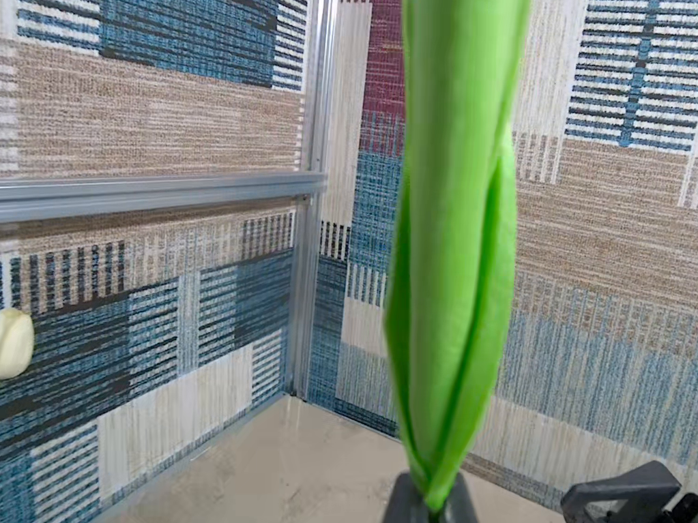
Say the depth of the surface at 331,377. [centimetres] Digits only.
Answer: 92.0
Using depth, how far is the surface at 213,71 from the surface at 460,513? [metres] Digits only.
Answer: 0.649
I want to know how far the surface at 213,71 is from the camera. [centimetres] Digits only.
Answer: 63.5
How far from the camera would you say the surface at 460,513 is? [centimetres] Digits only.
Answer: 8.0
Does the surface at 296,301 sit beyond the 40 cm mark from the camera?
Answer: yes
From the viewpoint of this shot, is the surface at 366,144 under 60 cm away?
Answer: no
